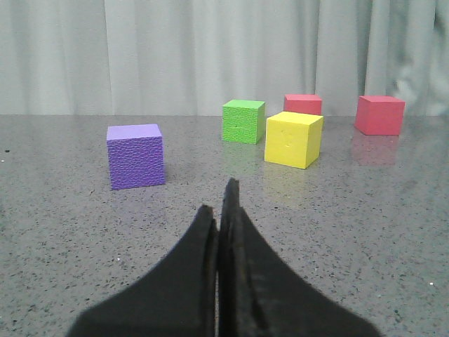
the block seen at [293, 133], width 7.7 cm
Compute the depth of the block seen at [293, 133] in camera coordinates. 44.9 cm
